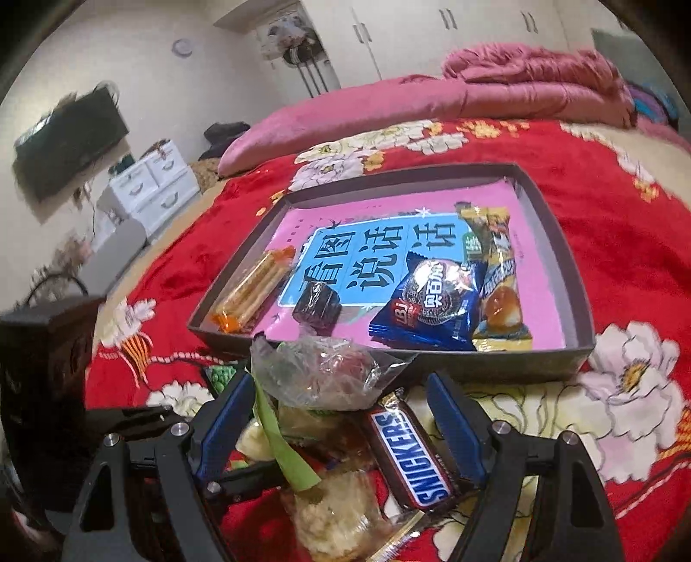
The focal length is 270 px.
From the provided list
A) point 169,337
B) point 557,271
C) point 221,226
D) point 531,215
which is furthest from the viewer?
point 221,226

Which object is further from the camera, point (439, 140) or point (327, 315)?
point (439, 140)

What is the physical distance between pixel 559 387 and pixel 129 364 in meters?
0.427

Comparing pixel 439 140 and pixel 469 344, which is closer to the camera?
pixel 469 344

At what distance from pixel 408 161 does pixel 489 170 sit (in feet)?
0.421

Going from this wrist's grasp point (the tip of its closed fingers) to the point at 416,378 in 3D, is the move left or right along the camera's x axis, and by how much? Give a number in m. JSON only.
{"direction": "right", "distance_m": 0.041}

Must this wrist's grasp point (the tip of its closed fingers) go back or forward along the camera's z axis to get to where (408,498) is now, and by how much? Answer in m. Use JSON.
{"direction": "back", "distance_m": 0.034}

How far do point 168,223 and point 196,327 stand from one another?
56.60 inches

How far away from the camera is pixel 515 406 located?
0.366 ft

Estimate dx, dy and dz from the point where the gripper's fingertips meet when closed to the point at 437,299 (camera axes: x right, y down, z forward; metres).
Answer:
(0.055, -0.038, 0.020)

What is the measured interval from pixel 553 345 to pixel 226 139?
7.889 feet

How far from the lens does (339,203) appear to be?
12.62 inches

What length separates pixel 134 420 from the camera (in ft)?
0.418

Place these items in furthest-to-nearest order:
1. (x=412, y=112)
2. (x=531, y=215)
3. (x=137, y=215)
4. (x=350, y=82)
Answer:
1. (x=350, y=82)
2. (x=137, y=215)
3. (x=412, y=112)
4. (x=531, y=215)

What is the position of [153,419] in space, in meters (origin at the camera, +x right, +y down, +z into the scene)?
(-0.135, 0.083, 0.140)

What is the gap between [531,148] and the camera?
250 millimetres

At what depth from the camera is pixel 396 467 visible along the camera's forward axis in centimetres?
10.7

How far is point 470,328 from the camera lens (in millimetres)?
131

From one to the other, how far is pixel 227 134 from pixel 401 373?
236.8cm

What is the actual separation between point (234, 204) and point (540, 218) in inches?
19.86

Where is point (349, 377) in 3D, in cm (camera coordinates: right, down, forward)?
(0.3, 3.3, 11.5)

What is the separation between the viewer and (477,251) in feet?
0.635

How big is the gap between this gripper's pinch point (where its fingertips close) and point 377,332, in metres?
0.049

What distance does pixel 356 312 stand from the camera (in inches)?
7.75

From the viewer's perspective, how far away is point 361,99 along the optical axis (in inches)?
21.31

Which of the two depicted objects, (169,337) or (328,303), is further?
(169,337)

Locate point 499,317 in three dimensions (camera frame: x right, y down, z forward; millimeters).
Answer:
(86, 8, 128)
